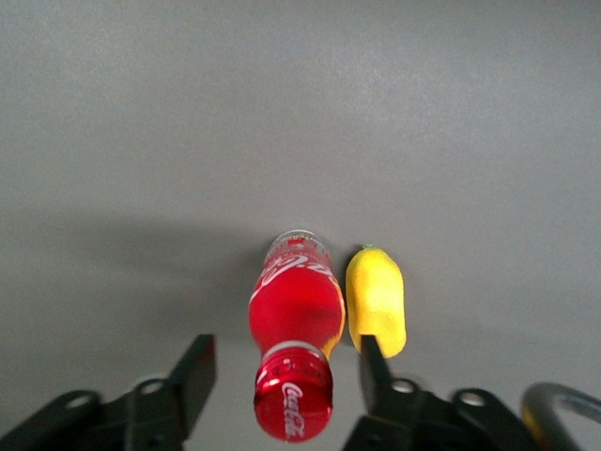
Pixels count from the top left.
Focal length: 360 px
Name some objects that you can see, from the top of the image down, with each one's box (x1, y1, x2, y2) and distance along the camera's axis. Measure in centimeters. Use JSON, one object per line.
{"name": "red coca-cola bottle", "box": [249, 230, 345, 442], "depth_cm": 16.3}
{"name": "yellow mango", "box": [346, 247, 407, 358], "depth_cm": 25.1}

